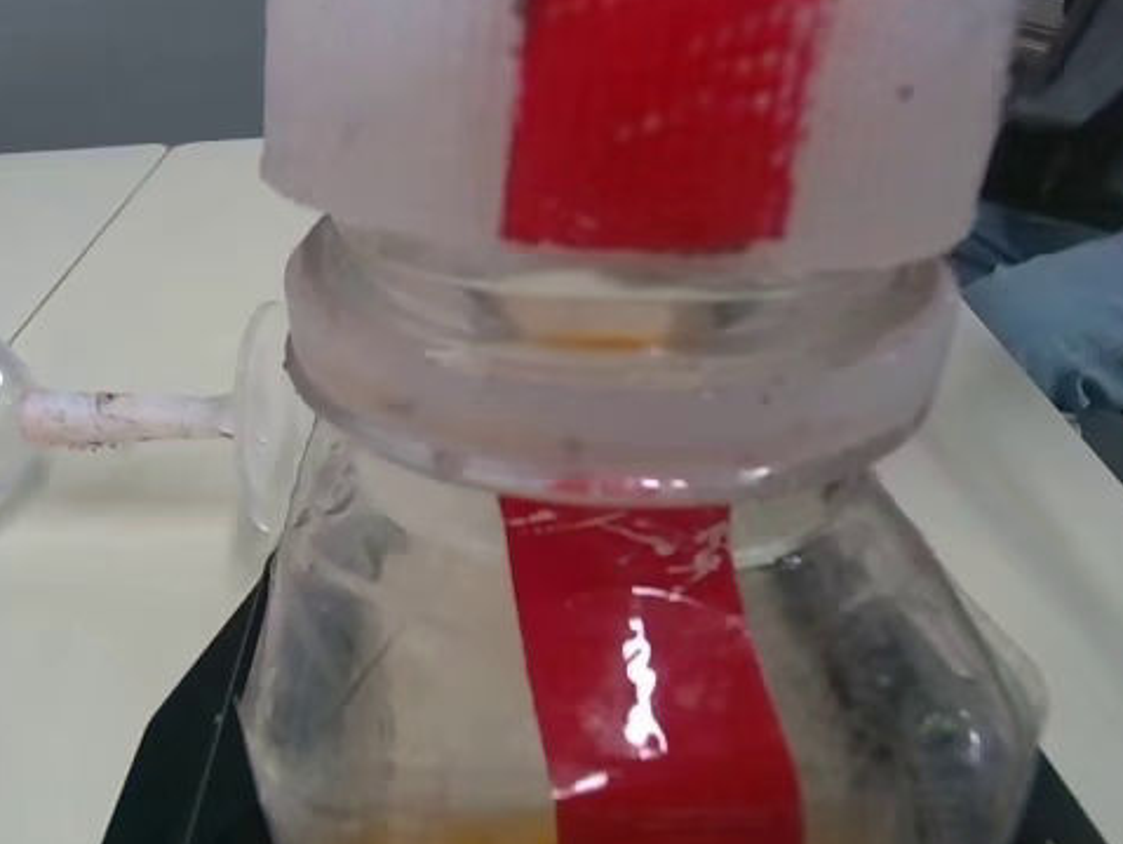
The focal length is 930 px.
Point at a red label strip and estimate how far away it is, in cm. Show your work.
Location: (675, 24)
Edges: (522, 63), (805, 90)
Size in pixels = √((805 - 522)² + (90 - 63)²) = 284 px
True size ≈ 1.9 cm
Distance from the camera = focal length × true size / size in pixels = 930 × 1.9 / 284 = 6.2 cm
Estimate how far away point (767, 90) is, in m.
0.062
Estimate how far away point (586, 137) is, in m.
0.066
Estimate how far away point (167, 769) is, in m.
0.064
